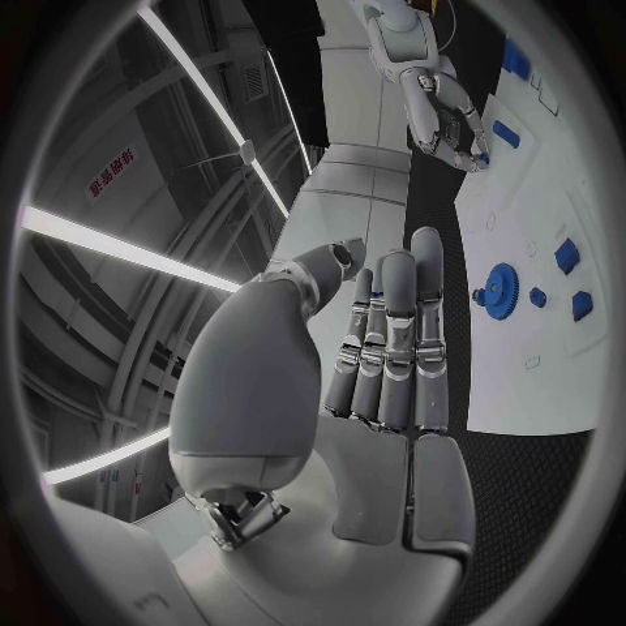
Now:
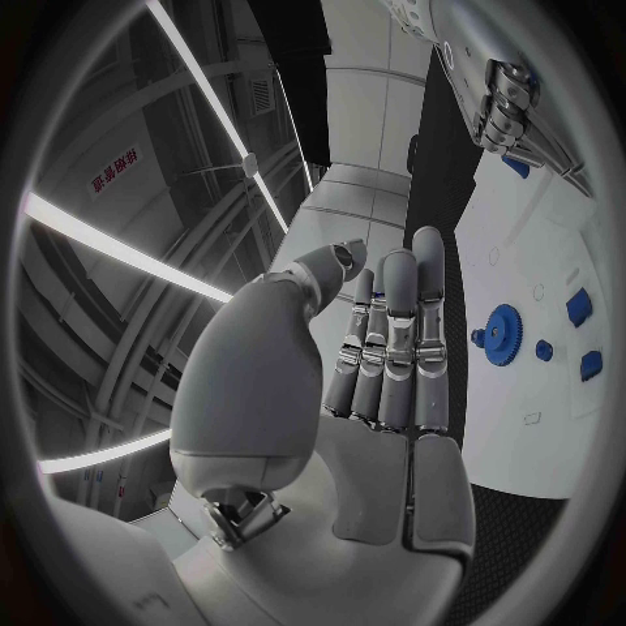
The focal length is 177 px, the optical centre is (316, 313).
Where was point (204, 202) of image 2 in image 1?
[202, 194]
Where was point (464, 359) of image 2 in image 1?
[467, 319]
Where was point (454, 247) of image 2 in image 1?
[454, 216]
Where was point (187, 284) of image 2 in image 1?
[191, 276]
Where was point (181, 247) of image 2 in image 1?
[183, 240]
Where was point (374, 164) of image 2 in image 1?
[373, 142]
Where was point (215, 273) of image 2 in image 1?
[218, 263]
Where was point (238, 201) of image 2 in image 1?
[236, 190]
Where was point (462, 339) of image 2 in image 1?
[465, 302]
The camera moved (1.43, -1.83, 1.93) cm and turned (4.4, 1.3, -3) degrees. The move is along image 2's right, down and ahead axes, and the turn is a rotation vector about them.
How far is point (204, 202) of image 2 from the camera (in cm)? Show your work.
In image 1: (202, 194)
Lens distortion: too large to triangulate
Depth by eye ≈ 201.1 cm
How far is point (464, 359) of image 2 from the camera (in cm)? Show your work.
In image 1: (467, 319)
Lens distortion: too large to triangulate
Depth by eye ≈ 21.8 cm
